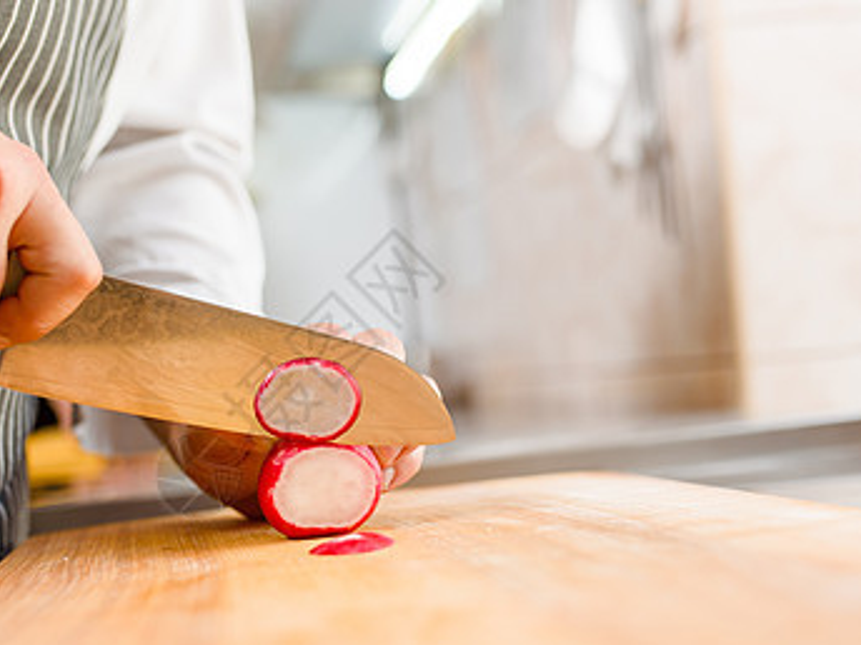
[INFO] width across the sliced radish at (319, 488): 35 millimetres
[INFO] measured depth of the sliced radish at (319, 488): 413 millimetres
